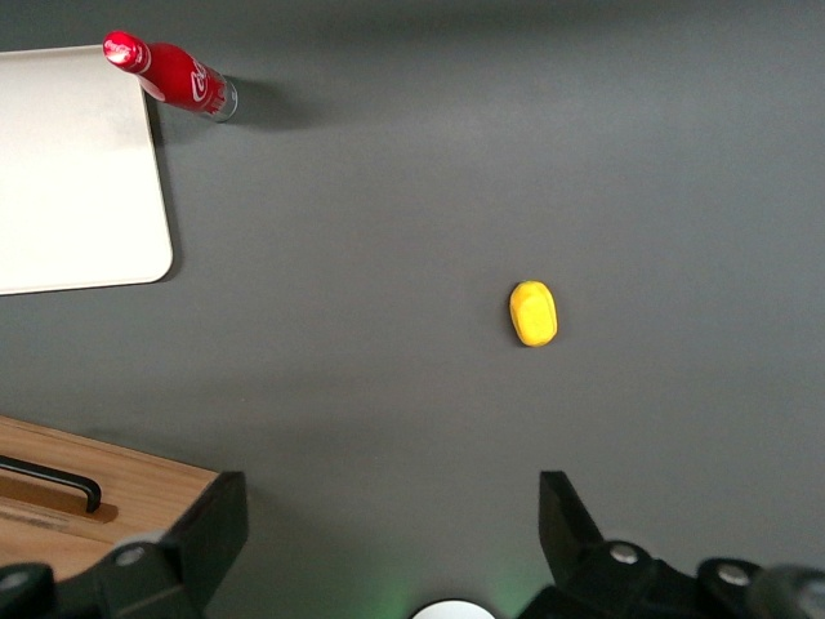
1. How far does the hand have to reach forward to get level with the bottle? Report lengths in centimetres. Reply in plain English.
It's 31.3 cm.
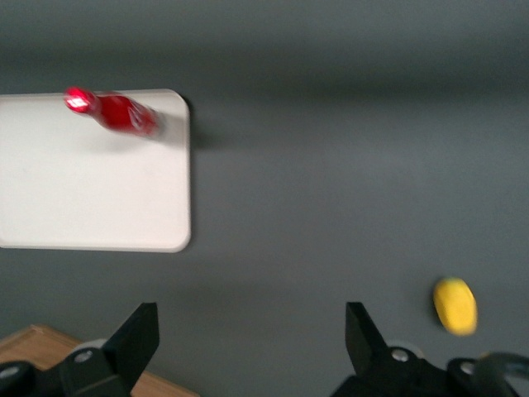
2. How far does the hand have to reach forward to get level with the bottle? Report lengths in centimetres. Reply in plain English.
It's 25.2 cm.
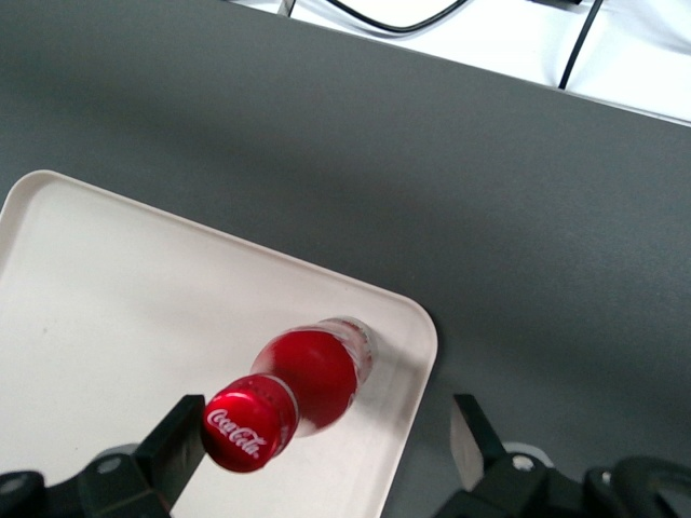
3. How far does the hand have to reach forward to get level with the tray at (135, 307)? Report lengths in centimetres. Reply in plain English.
It's 17.9 cm.
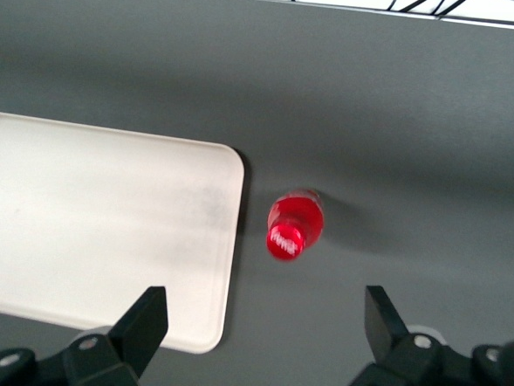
4. How far does the hand have to reach forward to get level with the bottle? Report lengths in centimetres. Reply in plain English.
It's 9.7 cm.
